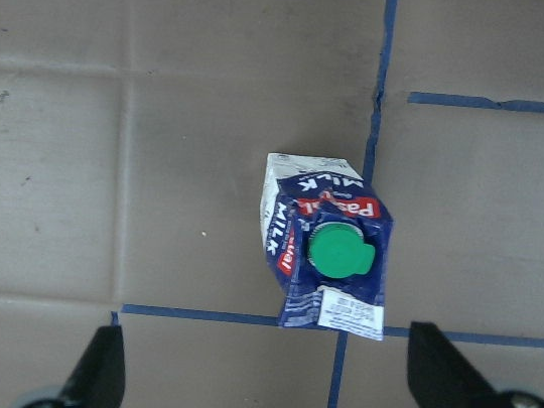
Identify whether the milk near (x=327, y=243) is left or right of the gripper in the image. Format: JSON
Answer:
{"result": "right"}
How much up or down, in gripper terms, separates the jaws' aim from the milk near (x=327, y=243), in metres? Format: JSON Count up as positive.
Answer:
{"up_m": 0.003}
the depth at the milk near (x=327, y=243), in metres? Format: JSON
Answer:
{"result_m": 0.271}
